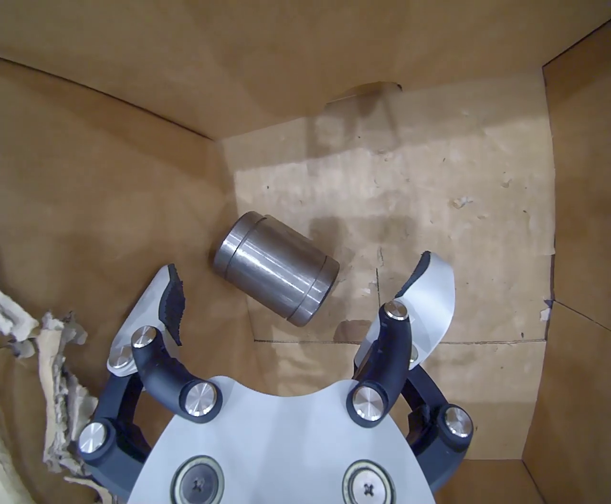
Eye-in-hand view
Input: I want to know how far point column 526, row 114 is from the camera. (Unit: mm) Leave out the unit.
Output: 121
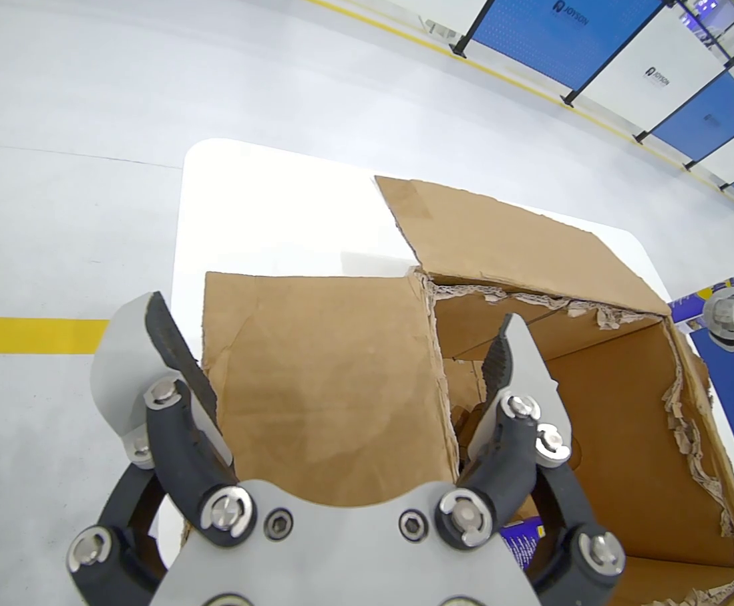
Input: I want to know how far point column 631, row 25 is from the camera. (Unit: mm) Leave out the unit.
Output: 2554
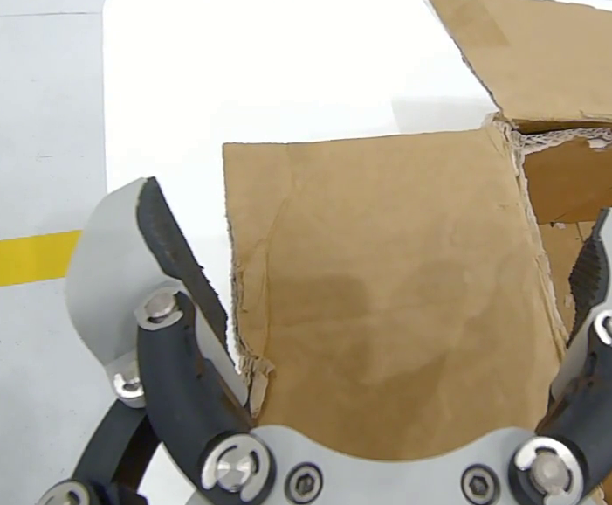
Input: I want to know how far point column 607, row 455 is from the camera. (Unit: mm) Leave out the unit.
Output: 63
